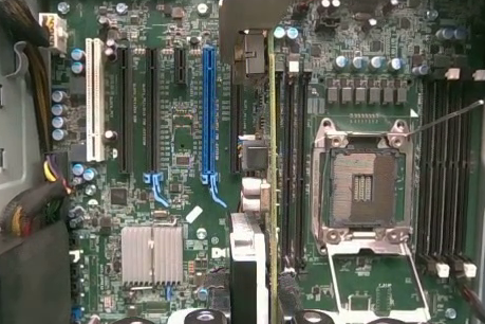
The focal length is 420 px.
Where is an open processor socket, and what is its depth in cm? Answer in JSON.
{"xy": [361, 182], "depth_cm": 31.2}
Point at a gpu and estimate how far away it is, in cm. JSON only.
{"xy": [248, 294], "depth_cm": 12.6}
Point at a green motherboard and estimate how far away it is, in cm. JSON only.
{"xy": [153, 167], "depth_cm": 30.4}
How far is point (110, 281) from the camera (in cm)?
31.2
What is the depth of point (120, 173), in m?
0.301
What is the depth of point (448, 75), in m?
0.293
